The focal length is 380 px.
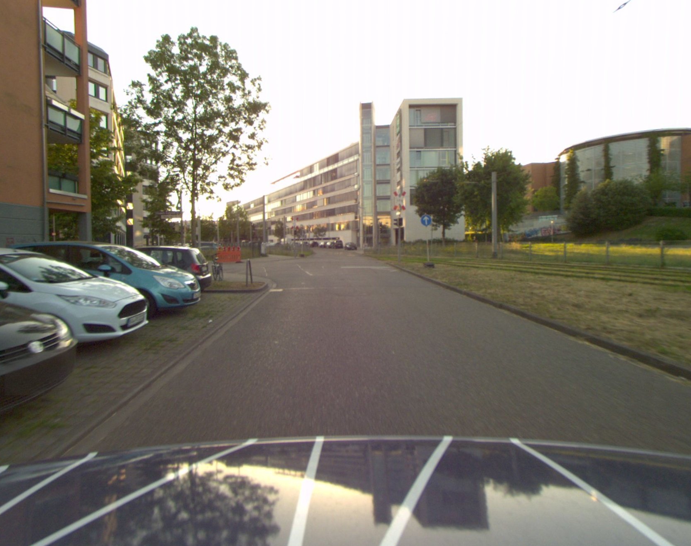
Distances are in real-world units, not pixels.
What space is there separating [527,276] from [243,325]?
39.9 ft

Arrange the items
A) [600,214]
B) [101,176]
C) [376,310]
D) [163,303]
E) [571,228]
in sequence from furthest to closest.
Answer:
[571,228] → [600,214] → [101,176] → [376,310] → [163,303]

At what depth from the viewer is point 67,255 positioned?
23.9 ft

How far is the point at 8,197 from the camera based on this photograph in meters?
11.1

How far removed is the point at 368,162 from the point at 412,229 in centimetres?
1897

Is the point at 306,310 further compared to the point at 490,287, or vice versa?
the point at 490,287

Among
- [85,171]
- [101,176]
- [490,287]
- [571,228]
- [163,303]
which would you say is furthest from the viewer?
[571,228]

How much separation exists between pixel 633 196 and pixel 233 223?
6613cm

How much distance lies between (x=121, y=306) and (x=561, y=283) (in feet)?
41.7

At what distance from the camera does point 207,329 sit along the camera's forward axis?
7378 millimetres

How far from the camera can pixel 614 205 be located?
221 ft

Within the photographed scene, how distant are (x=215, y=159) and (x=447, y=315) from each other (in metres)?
8.56

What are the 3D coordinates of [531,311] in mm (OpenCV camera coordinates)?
(4035, 805, 8662)

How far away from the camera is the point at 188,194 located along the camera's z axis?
1274 cm

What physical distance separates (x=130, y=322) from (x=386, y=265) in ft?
66.0

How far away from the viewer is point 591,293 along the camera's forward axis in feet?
34.9

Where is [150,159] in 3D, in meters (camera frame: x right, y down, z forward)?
(-6.09, -3.54, 11.20)

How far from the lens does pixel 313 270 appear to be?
21.8 m

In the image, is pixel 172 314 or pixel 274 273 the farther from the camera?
pixel 274 273

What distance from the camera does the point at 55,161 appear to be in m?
17.7

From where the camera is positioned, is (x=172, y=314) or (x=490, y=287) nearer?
(x=172, y=314)

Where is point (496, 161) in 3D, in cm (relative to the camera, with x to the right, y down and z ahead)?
(1346, -1010, 3453)

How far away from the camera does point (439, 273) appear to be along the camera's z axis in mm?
17815
